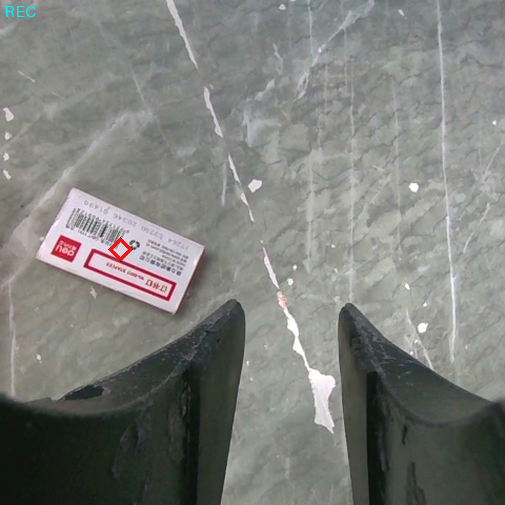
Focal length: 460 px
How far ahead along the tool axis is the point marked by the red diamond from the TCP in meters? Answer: about 0.060 m
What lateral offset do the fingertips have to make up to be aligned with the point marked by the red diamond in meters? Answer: left 0.086 m
